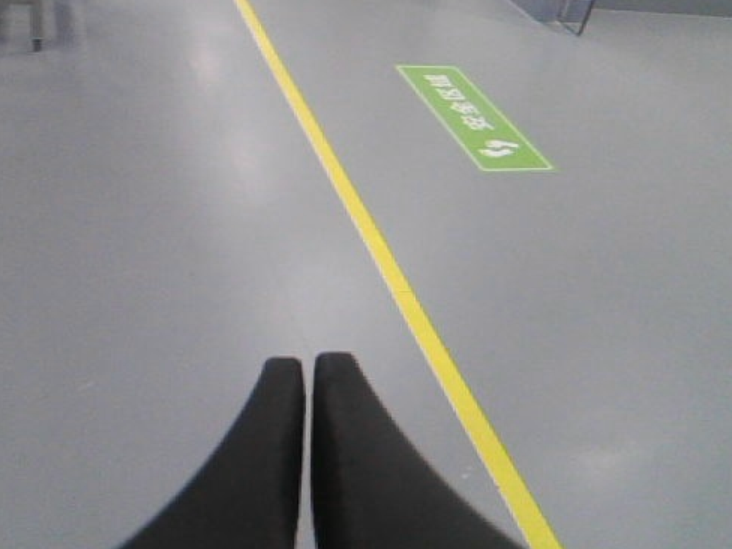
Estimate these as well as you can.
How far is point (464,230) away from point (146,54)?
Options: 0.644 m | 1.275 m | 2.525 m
1.275 m

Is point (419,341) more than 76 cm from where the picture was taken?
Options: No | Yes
Yes

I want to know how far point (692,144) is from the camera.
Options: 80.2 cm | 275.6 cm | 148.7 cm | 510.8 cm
275.6 cm

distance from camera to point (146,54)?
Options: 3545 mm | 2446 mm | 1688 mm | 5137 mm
2446 mm

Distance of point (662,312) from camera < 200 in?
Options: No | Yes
Yes

